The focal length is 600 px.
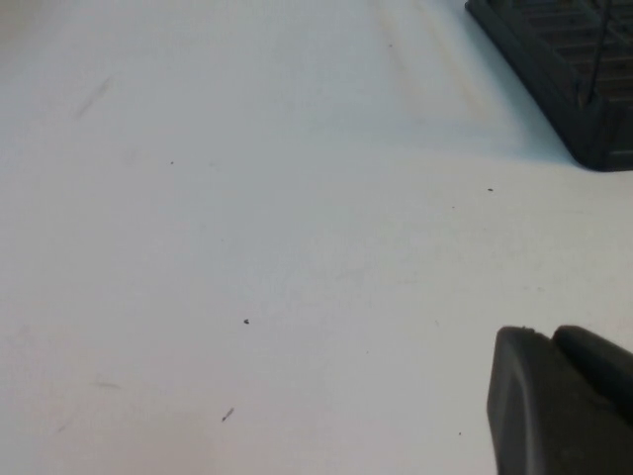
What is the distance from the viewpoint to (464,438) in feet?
0.794

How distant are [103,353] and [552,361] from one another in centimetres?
24.0

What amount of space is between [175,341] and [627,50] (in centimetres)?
35.0

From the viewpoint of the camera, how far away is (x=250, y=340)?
290 millimetres

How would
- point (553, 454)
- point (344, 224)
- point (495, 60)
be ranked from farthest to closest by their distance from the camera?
1. point (495, 60)
2. point (344, 224)
3. point (553, 454)

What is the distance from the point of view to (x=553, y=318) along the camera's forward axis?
0.941 ft

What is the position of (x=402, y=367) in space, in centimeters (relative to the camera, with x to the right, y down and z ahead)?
(4.2, 5.5, 27.2)

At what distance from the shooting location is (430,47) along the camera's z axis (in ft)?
1.705

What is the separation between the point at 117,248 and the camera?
0.347 m

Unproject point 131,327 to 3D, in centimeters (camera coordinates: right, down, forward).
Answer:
(-9.0, 4.1, 30.1)

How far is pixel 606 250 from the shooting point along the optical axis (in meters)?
0.319

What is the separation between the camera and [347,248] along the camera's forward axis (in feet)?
1.103

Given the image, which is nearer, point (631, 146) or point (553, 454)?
point (553, 454)

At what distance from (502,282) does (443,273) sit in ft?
0.097

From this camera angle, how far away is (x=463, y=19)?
1.826ft

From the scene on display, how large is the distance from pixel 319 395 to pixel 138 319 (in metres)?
0.104

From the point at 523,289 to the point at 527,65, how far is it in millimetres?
219

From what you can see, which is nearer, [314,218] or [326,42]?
[314,218]

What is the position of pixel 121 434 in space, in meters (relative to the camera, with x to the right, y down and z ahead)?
(-0.080, 0.080, 0.255)

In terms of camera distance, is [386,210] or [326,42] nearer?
[386,210]

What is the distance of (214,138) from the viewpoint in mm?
430

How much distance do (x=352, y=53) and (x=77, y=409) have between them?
0.374m

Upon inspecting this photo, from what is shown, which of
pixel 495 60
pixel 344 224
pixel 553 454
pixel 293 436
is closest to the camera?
pixel 553 454
